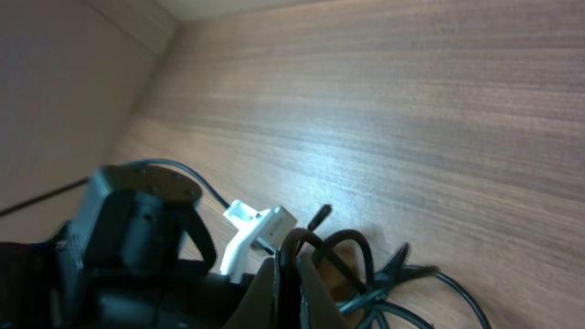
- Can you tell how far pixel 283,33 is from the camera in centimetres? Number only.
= 50.6
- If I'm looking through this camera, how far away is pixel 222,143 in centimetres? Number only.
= 48.8
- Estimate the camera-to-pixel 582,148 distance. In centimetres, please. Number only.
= 22.8
